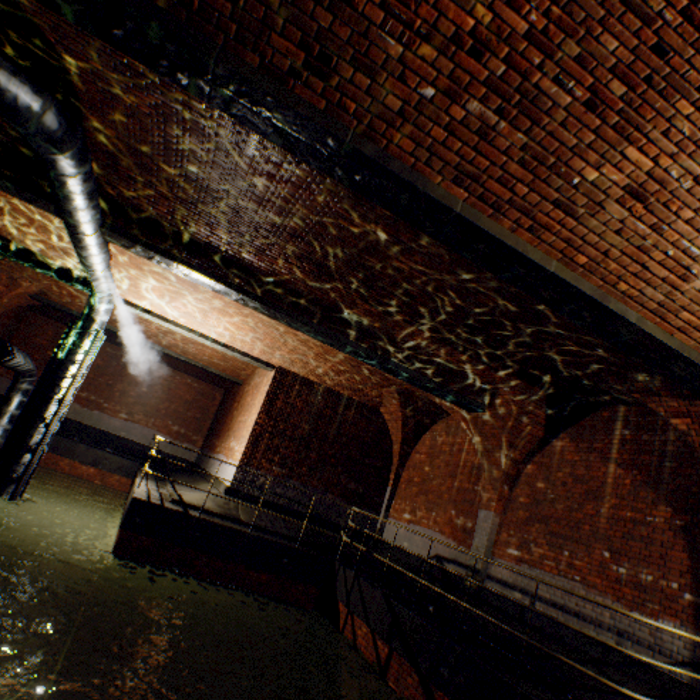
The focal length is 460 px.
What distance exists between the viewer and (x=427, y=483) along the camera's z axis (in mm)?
13159

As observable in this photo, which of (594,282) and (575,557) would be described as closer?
(594,282)

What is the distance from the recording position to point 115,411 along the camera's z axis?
20492mm

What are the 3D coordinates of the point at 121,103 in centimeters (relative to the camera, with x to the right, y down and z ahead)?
(-266, -285, 524)

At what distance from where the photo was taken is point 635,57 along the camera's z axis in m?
3.20

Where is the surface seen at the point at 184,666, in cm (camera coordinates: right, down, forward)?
(-357, 681, 948)

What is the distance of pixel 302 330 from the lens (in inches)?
370

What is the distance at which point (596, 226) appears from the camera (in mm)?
4473

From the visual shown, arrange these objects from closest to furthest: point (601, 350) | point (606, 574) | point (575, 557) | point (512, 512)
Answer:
point (601, 350) < point (606, 574) < point (575, 557) < point (512, 512)

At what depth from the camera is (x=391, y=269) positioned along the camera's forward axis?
6.87m

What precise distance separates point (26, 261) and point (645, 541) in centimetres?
1473

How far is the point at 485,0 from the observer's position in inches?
123

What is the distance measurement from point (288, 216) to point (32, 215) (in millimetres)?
6923

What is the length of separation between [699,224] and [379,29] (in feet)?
10.7

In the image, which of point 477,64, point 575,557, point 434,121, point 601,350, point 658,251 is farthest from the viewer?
point 575,557

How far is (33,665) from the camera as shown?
1040cm

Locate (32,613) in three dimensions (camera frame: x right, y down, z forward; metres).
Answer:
(-9.64, 8.00, 13.21)

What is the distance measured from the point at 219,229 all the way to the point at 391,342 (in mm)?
3875

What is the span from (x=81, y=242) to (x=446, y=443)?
10.3 metres

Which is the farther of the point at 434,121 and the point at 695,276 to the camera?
the point at 695,276

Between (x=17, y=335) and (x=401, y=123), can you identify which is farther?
(x=17, y=335)

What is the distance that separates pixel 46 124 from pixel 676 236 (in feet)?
22.1

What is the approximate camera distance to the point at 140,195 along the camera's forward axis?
7.07 metres
